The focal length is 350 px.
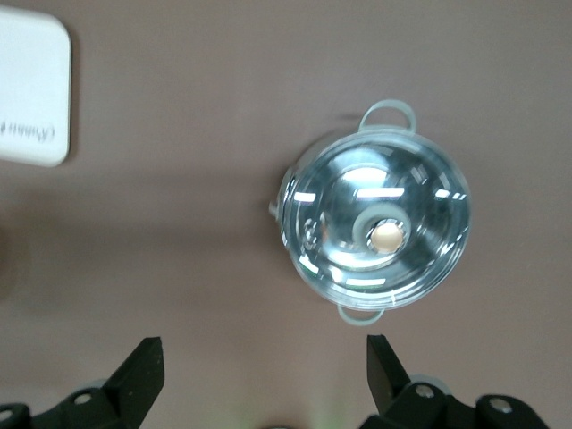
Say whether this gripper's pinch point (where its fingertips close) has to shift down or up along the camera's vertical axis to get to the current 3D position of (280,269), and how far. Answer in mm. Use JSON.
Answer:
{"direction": "down", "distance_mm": 34}

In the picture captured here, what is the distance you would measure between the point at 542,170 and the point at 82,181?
2.509 ft

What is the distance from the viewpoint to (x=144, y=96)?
546 millimetres

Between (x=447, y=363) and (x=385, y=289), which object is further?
(x=447, y=363)

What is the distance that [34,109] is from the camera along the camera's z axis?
54.6 centimetres

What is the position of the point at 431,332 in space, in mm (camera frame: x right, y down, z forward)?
(263, 215, 633)

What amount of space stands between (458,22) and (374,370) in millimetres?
560

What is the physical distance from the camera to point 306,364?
0.652m

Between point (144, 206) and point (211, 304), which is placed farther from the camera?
point (211, 304)

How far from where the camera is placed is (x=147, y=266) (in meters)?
0.612

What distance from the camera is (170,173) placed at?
22.59 inches

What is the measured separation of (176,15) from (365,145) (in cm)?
34.9

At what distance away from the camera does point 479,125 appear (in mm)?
548

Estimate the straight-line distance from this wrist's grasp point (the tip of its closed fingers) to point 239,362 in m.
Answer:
0.542

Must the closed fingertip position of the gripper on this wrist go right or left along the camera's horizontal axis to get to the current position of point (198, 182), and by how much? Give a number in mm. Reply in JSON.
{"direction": "left", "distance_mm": 138}

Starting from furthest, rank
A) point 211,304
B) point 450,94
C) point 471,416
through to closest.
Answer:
point 211,304 → point 450,94 → point 471,416

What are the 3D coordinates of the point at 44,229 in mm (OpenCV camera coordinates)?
(-426, 23, 598)

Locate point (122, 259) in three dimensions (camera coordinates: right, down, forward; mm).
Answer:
(-293, 77, 609)

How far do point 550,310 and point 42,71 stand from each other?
0.946 meters

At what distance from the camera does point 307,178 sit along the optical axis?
18.02 inches

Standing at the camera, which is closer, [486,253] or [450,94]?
[450,94]

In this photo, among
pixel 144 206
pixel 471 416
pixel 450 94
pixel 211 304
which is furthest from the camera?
pixel 211 304

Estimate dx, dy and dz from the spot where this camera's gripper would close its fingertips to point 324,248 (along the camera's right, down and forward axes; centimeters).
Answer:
(6.6, -1.0, 35.5)

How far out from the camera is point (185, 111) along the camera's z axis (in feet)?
1.806

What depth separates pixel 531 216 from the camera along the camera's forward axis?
0.580 m

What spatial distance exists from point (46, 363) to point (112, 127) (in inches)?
18.66

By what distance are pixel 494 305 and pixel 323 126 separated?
0.443m
